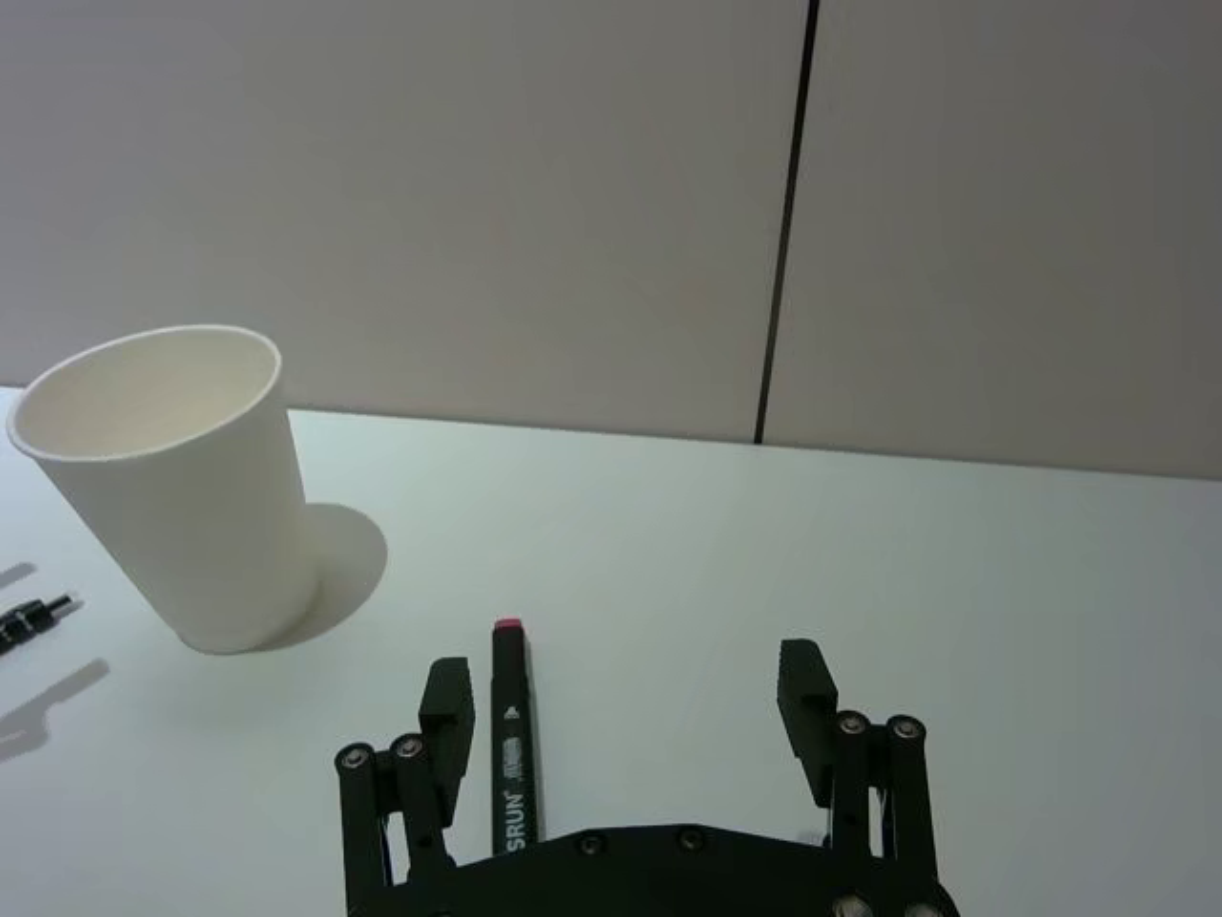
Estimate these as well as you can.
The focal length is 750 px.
**How long is the cup in actual size? A rough figure will do. Write numbers in words.**
thirteen centimetres

**need width of the cup
A rough figure will do. Write numbers in words.**
eight centimetres

**How far is the cup from where the picture was taken? A rough figure will do. Write numbers in words.**
twenty-seven centimetres

